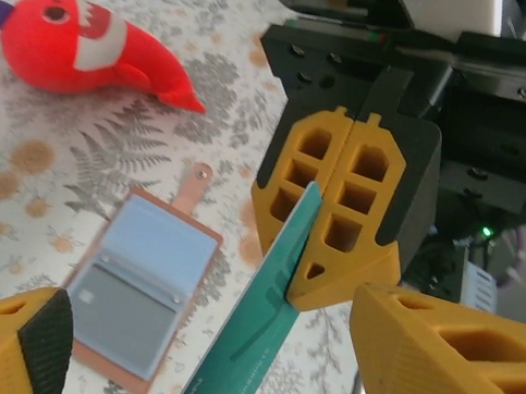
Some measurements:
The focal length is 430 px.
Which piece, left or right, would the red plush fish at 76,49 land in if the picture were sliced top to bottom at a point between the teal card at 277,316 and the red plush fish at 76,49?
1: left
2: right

1

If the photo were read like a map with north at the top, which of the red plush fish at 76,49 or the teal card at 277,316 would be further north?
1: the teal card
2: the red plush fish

2

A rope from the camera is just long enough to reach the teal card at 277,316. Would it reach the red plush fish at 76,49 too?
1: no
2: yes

1

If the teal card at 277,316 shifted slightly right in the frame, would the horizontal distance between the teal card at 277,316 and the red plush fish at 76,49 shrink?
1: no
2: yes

1

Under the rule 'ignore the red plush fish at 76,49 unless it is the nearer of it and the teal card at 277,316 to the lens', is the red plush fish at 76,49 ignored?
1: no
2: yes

2

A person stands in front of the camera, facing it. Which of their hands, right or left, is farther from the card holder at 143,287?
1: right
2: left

2

